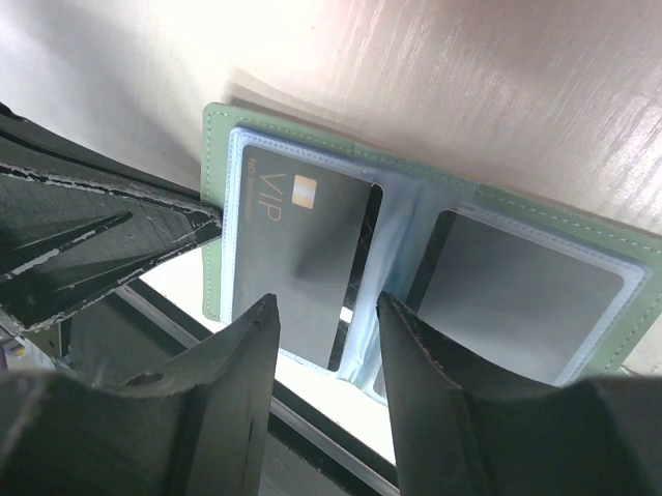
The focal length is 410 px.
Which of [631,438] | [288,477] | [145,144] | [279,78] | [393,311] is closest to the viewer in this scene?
[631,438]

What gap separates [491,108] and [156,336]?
21.7 centimetres

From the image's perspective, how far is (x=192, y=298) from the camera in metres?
0.21

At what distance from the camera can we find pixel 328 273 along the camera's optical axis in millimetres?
150

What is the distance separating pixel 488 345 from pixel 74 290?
15.4 cm

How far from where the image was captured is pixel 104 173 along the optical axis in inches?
5.72

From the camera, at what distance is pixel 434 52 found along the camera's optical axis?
0.388 ft

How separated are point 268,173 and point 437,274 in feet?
0.23

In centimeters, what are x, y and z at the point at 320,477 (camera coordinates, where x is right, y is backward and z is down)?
(-0.6, -21.6, 12.5)

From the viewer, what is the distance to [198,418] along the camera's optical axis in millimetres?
61

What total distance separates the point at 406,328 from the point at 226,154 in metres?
0.10

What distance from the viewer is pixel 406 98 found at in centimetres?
12.7

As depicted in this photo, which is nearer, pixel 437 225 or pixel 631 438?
pixel 631 438

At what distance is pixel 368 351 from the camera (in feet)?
0.52

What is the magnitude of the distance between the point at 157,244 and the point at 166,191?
22 mm

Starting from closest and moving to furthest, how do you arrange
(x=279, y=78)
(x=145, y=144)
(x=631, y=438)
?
(x=631, y=438) → (x=279, y=78) → (x=145, y=144)

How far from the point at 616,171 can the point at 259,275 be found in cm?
12.5

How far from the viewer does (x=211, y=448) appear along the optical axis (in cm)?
6.7

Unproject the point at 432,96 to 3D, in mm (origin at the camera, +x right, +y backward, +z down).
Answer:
(31, -123, -46)

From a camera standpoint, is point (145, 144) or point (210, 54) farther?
point (145, 144)

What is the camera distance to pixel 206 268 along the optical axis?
0.632 ft

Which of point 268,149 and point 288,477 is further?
point 288,477

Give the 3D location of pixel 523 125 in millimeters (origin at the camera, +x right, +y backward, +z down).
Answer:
(55, -115, -35)
